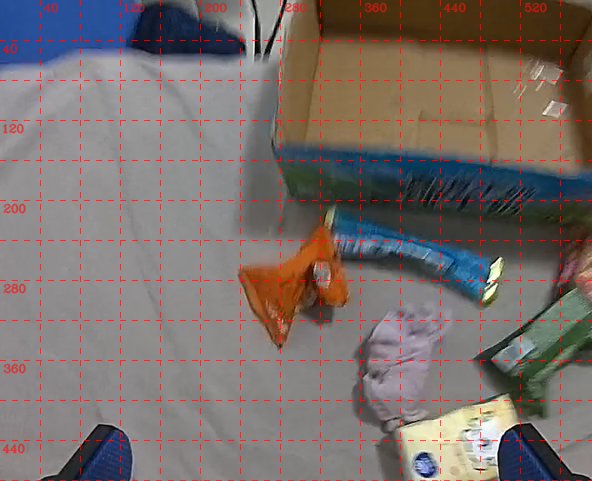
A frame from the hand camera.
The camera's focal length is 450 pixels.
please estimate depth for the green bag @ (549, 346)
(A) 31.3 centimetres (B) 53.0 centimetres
A
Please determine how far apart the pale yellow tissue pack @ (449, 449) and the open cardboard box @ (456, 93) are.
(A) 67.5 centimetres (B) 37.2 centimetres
B
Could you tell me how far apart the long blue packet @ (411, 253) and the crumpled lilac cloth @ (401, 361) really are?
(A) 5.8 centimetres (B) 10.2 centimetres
B
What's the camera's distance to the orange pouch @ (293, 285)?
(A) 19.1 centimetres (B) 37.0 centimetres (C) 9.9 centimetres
B
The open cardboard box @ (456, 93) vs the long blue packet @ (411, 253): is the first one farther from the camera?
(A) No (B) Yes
B
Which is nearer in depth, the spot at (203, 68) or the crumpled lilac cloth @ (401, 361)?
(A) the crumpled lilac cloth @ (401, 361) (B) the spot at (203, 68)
A
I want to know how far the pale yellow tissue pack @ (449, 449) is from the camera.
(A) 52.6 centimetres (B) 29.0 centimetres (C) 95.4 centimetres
B
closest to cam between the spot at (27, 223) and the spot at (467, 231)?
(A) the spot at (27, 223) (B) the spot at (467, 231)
B
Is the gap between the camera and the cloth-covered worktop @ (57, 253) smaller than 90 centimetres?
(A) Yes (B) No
A
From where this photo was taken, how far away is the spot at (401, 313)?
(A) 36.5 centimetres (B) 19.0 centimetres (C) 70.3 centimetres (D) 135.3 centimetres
A
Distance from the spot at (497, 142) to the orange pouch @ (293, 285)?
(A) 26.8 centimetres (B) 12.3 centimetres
A
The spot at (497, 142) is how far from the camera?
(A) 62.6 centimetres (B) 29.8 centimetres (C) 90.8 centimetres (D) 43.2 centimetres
D
